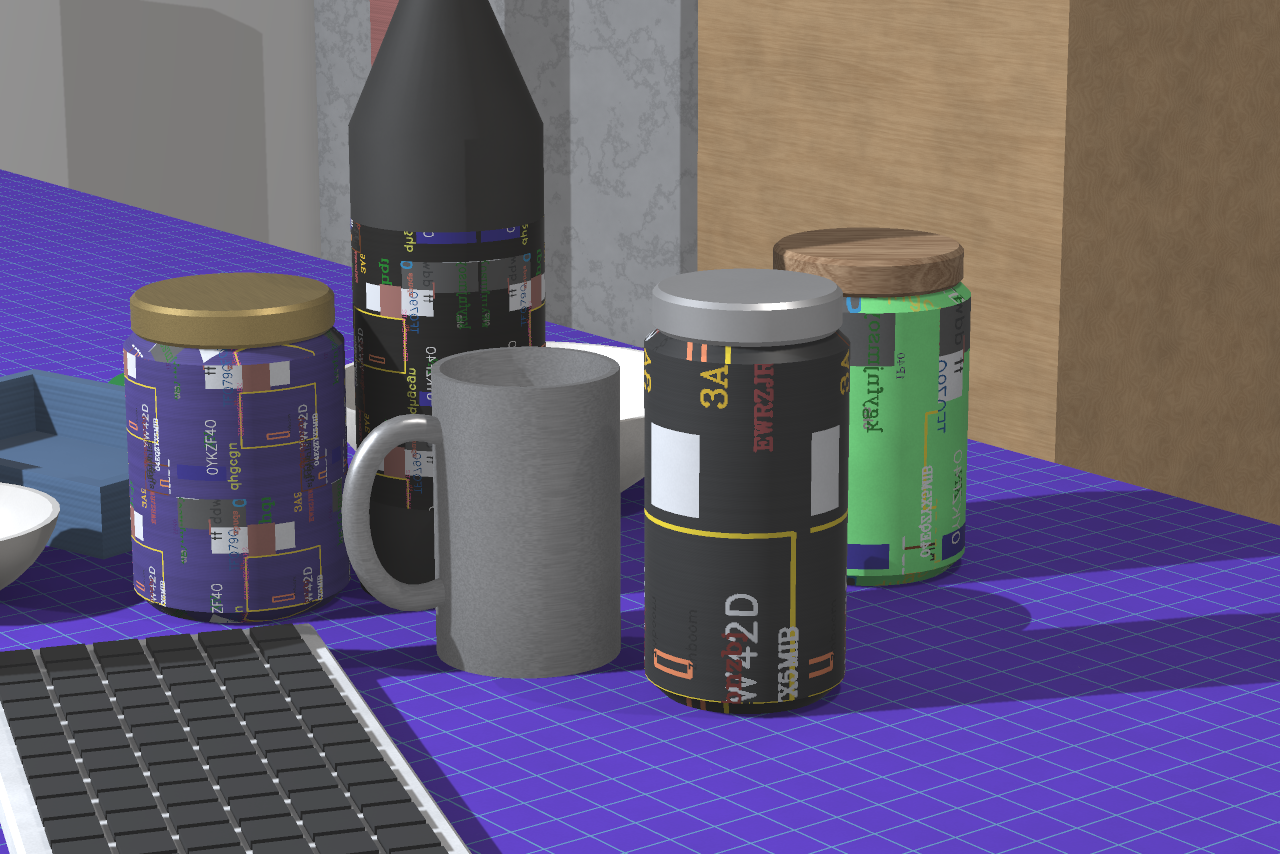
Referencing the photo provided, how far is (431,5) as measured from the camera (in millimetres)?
1140

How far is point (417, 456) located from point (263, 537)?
67 millimetres

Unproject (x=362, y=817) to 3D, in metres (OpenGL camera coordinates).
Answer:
(-0.086, -0.120, -0.923)

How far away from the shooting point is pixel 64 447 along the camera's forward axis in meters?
1.41

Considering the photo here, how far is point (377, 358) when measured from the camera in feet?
3.81

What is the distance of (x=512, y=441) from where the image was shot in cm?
107.3

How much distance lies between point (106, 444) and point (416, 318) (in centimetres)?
31.8

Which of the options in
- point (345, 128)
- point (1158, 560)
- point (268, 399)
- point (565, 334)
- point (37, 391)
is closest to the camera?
point (268, 399)

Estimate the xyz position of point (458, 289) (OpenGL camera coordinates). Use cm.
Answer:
(-6.9, 5.3, -114.6)

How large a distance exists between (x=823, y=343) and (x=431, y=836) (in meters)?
0.24

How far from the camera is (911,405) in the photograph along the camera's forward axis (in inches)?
46.59

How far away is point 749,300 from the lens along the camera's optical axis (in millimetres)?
1024

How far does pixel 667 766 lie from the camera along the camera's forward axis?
3.299ft

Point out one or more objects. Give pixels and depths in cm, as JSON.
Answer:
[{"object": "mug", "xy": [511, 511], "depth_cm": 107.9}]

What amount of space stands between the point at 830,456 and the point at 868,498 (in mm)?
152

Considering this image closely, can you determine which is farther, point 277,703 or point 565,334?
point 565,334

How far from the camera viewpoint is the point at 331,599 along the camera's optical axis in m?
1.18

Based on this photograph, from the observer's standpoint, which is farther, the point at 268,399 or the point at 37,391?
the point at 37,391
